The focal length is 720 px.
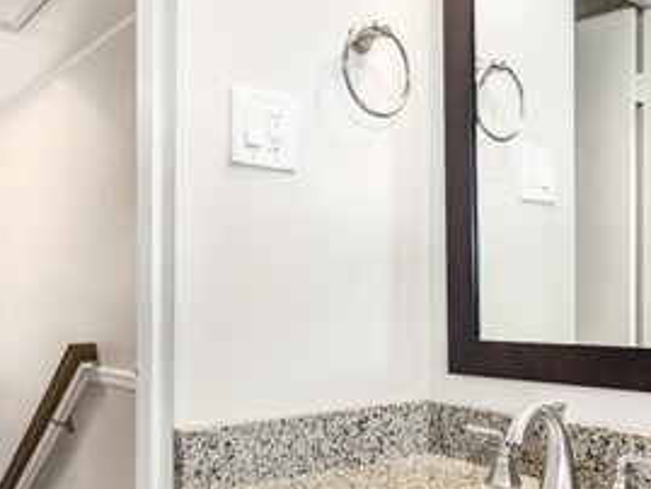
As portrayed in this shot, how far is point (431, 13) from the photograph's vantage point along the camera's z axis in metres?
1.39

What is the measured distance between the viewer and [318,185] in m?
1.24

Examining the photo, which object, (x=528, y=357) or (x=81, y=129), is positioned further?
(x=81, y=129)

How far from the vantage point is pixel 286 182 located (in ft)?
3.92

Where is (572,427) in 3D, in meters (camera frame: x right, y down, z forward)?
(0.38, 0.28, 1.07)

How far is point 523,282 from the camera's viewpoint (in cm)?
121

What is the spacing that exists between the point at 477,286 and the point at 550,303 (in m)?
0.14

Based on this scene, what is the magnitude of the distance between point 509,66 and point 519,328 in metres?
0.46

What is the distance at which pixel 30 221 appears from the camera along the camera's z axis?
3218 millimetres

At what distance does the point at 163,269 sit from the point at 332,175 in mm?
349

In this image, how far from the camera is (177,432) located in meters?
1.06

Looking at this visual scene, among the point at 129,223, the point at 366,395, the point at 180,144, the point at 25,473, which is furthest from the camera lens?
the point at 25,473

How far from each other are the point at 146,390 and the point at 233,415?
137 mm

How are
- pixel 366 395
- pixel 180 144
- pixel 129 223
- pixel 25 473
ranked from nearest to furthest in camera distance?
1. pixel 180 144
2. pixel 366 395
3. pixel 129 223
4. pixel 25 473

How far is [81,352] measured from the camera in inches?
101

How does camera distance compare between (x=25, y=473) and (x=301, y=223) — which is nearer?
(x=301, y=223)

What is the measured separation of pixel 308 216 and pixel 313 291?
13 cm

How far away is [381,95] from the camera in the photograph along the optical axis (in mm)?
1333

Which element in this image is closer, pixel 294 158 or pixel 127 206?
pixel 294 158

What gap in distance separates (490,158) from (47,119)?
2.36 metres

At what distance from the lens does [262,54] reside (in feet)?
3.85

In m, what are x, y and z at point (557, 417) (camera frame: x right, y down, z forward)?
(0.33, 0.25, 0.99)

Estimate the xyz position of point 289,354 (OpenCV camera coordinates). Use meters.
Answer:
(-0.06, 0.18, 1.18)
